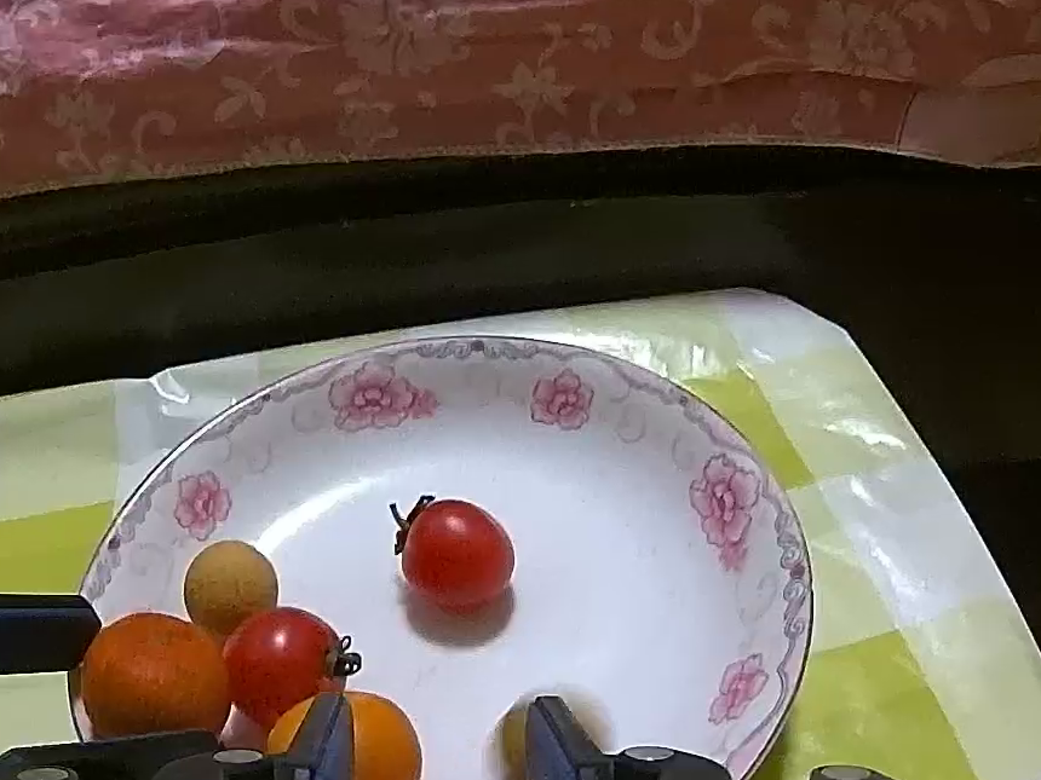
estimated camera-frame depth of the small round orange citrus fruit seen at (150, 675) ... 181 mm
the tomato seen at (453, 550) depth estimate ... 223 mm
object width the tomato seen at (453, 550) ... 28 mm
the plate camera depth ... 228 mm
